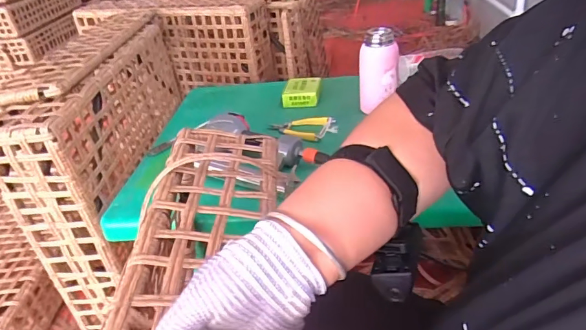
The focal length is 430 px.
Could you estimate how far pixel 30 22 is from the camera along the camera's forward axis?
1905 mm

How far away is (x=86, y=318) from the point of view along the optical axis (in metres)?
0.902

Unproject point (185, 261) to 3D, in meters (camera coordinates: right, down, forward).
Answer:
(-0.096, 0.086, 0.384)

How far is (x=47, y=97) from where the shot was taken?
2.438ft

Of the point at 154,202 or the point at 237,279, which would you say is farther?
the point at 154,202

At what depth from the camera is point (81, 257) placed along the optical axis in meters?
0.806

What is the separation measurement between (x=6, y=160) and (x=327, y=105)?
662mm

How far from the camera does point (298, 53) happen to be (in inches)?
51.47

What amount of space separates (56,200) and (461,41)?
232.4cm

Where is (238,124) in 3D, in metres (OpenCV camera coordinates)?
(-0.106, -0.079, 0.837)

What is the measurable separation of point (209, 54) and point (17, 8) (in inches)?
44.89

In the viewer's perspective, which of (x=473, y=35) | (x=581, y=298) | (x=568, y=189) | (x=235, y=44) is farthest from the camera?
(x=473, y=35)

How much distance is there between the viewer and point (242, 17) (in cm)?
114.3

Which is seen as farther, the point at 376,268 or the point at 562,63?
the point at 376,268

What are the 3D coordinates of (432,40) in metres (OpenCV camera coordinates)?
(0.820, -0.733, 2.530)

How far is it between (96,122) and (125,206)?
0.557ft

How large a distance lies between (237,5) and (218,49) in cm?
14.2

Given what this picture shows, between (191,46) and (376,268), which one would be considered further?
(191,46)

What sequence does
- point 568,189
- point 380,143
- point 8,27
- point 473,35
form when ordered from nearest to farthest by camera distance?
point 568,189
point 380,143
point 8,27
point 473,35

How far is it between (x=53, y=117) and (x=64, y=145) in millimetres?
47

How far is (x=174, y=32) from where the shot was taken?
1.237m

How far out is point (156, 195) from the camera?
46.2cm

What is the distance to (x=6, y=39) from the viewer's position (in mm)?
1879
